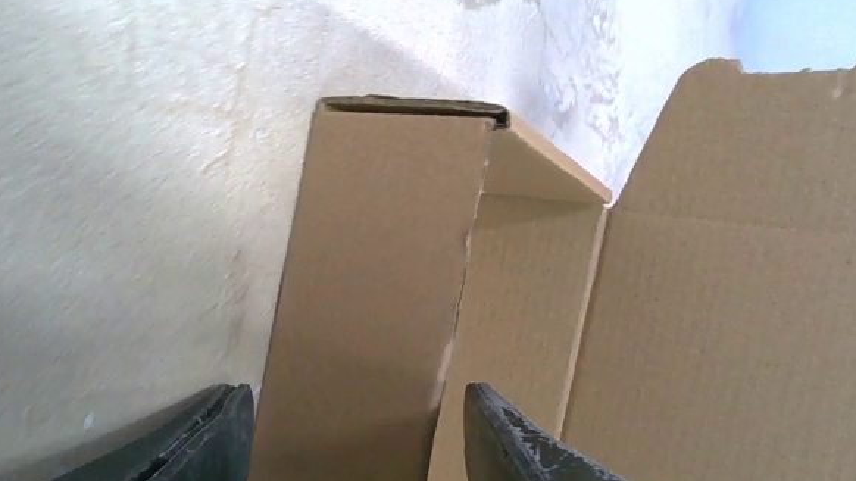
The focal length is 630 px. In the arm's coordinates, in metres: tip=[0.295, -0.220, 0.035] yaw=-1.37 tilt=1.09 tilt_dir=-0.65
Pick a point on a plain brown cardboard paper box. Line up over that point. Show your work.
Plain brown cardboard paper box: pixel (734, 328)
Going straight down, the gripper lands at: (354, 398)
Offset right in the image ≈ 0.083 m
Offset up in the image ≈ 0.010 m
Image right, in the arm's axes = (cos(yaw), sin(yaw)) = (cos(-1.37), sin(-1.37)) = (0.199, -0.980)
Image up, in the arm's axes = (-sin(yaw), cos(yaw)) = (0.980, 0.199)
Move = offset right × image right + offset up × image up = 0.083 × (0.199, -0.980) + 0.010 × (0.980, 0.199) = (0.026, -0.079) m
New position = tip + move = (0.295, -0.220) + (0.026, -0.079) = (0.321, -0.299) m
Distance to move = √(0.026² + (-0.079)²) = 0.083 m
Lined up already (within 0.02 m)? 0.083 ≥ 0.02, so no
